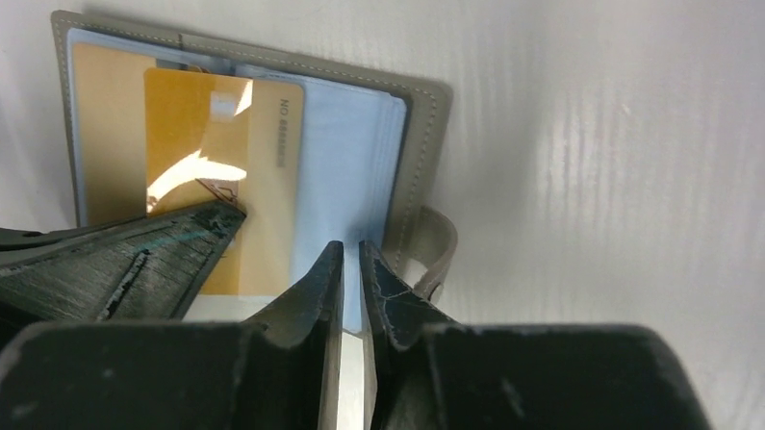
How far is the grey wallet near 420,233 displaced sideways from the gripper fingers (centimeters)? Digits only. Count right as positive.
2.5
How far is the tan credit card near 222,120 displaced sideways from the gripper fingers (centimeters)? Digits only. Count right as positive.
-4.6
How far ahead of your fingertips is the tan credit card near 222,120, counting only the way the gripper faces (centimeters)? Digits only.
3.5
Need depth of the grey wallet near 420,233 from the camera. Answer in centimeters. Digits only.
14.9
